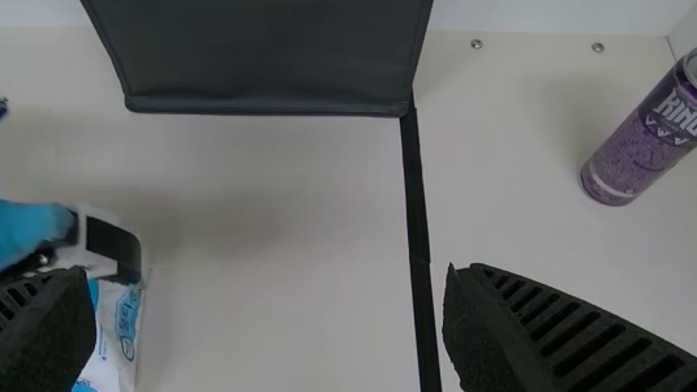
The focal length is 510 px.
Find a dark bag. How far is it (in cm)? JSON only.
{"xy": [283, 25], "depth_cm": 44.3}
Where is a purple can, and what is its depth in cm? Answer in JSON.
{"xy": [679, 113], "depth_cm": 38.5}
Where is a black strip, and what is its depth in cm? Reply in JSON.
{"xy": [413, 172], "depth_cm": 51.4}
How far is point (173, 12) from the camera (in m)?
0.43
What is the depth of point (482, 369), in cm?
9.4
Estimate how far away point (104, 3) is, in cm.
42.3
